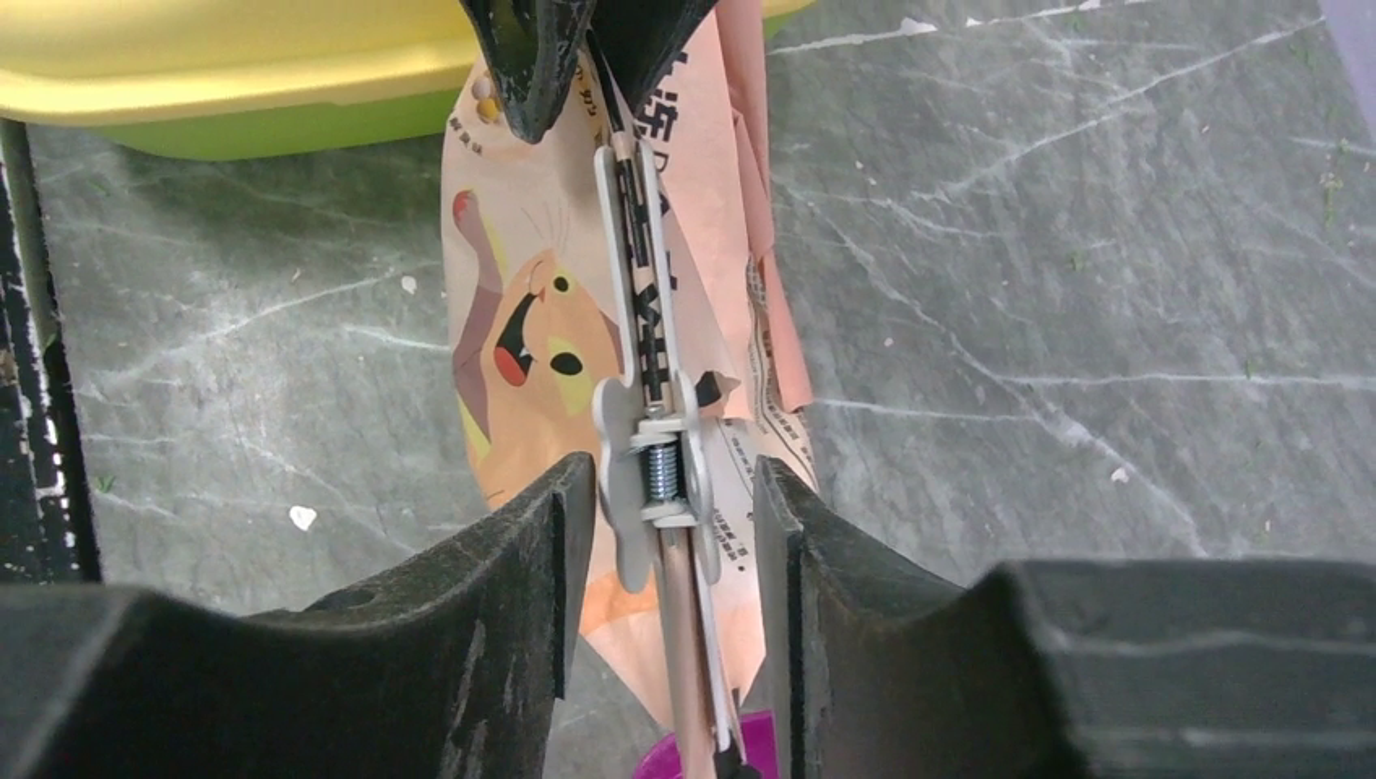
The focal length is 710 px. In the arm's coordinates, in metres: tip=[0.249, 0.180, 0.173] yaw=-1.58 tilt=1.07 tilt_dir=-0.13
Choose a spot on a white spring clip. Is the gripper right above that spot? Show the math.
White spring clip: at (648, 327)
Going straight down, the gripper lands at: (672, 475)
Gap right in the picture ~ -0.005 m
Gap up in the picture ~ 0.034 m
Picture right, in the arm's axes = (cos(yaw), sin(yaw)) = (cos(-1.58), sin(-1.58)) = (-0.009, -1.000)
Picture up, in the arm's axes = (-sin(yaw), cos(yaw)) = (1.000, -0.009)
Move = gap right * picture right + gap up * picture up = -0.005 * (-0.009, -1.000) + 0.034 * (1.000, -0.009) = (0.034, 0.005) m
Target = tip + move = (0.249, 0.180) + (0.034, 0.005) = (0.283, 0.185) m
Distance to move = sqrt(0.034**2 + 0.005**2) = 0.034 m
Lined up (within 0.02 m)? 0.034 >= 0.02, so no
